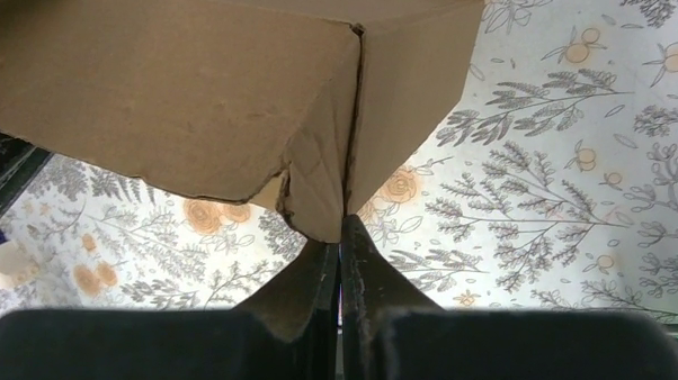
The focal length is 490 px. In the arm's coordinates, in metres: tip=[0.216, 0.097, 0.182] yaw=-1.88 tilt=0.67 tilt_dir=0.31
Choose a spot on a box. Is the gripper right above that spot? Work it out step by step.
Box: pixel (241, 81)
Spot straight below the gripper: (464, 104)
Gap right in the image: about -0.013 m
Gap up in the image: about 0.048 m
Image right, in the arm's axes = (cos(yaw), sin(yaw)) = (cos(-1.88), sin(-1.88)) = (-0.304, -0.953)
Image up, in the arm's axes = (-sin(yaw), cos(yaw)) = (0.953, -0.304)
Move = gap right * image right + gap up * image up = -0.013 * (-0.304, -0.953) + 0.048 * (0.953, -0.304) = (0.050, -0.002) m
Goal = tip + move = (0.216, 0.097) + (0.050, -0.002) = (0.266, 0.095) m
Distance to move = sqrt(0.050^2 + (-0.002)^2) = 0.050 m
Lined up (within 0.02 m)? 0.050 >= 0.02, so no
